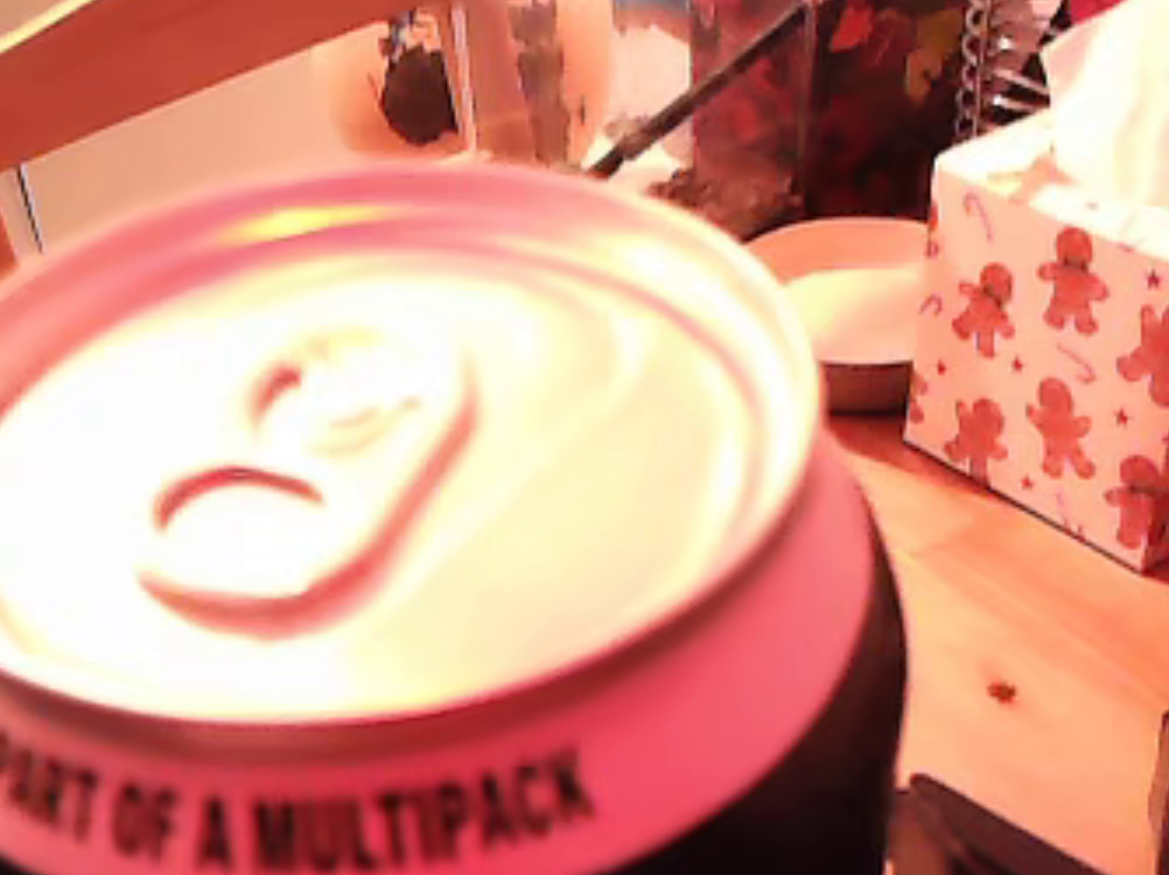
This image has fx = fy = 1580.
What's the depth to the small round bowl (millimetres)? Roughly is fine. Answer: about 712 millimeters
